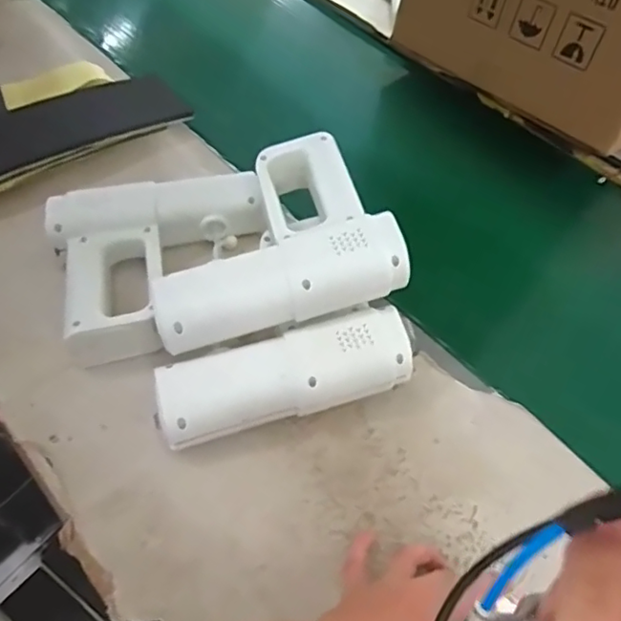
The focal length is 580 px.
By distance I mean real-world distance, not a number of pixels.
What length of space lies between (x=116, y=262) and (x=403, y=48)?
0.585 m

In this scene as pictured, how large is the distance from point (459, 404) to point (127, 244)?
1.137 feet

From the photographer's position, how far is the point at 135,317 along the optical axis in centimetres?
50.0

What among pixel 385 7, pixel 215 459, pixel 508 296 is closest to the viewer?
pixel 215 459

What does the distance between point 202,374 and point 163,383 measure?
31mm

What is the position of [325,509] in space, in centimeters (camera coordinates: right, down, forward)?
(1.2, 15.7, 46.2)

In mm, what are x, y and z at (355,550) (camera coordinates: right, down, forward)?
(33, 174, 425)

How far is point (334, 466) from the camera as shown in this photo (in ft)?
1.589

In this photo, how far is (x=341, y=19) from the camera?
106.6 cm

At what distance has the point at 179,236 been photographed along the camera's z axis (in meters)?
0.591

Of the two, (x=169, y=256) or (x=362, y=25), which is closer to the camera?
(x=169, y=256)

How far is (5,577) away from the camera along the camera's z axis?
106.1cm

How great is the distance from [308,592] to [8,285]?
49.3 cm

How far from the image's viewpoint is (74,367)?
0.511m

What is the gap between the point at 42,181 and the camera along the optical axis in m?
0.639

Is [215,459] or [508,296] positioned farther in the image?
[508,296]

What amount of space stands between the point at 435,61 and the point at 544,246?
1.052ft

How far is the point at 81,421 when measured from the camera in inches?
19.27

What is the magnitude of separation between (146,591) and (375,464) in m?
0.197

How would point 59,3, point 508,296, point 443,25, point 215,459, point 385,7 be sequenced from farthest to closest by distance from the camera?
point 59,3 → point 385,7 → point 508,296 → point 443,25 → point 215,459

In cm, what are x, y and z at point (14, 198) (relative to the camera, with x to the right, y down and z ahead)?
(-31.6, -12.0, 62.3)

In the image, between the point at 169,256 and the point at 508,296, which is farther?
the point at 508,296

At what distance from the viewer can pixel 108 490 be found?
45.2 cm
